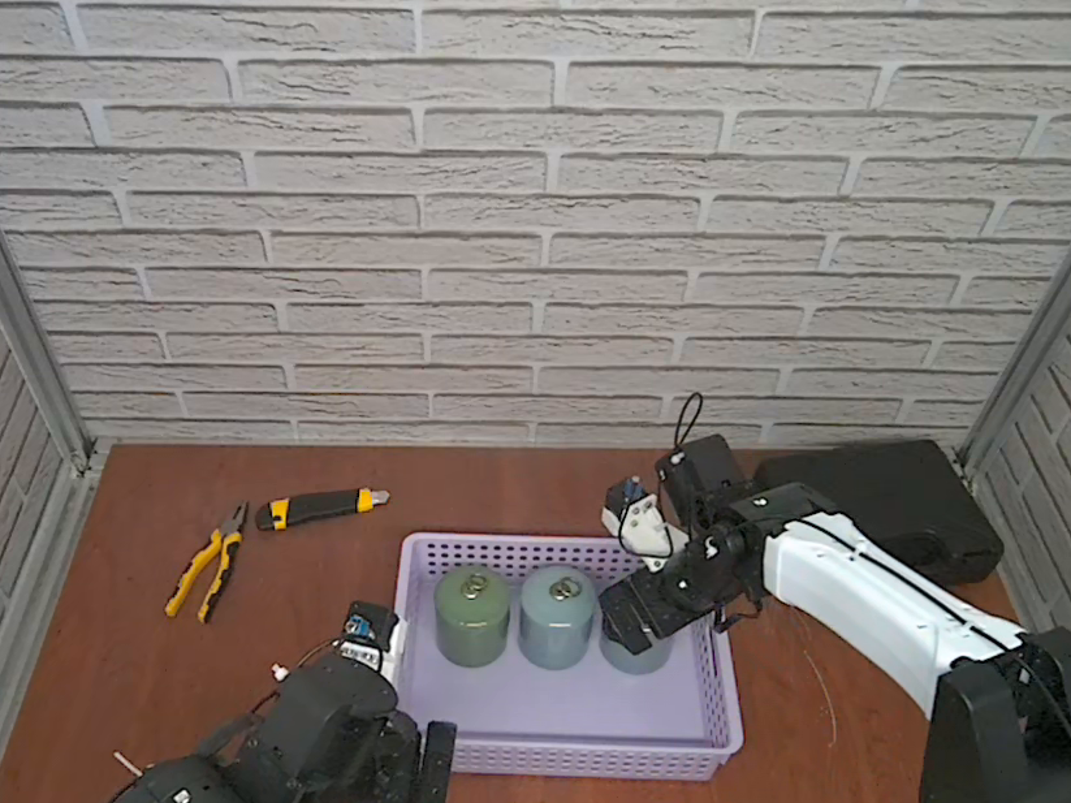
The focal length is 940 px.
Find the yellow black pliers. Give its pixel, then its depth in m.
(219, 553), 1.099 m
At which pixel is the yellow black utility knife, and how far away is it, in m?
(275, 517), 1.139 m
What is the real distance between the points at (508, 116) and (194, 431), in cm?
58.5
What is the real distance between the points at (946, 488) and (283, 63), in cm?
87.1
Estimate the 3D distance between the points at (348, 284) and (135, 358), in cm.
29.2
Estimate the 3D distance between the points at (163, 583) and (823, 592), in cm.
75.0
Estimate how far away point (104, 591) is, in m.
1.09
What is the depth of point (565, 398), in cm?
121.2
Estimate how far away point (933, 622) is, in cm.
57.0
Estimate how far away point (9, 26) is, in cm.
86.2
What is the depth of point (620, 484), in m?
0.88
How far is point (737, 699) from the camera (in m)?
0.91
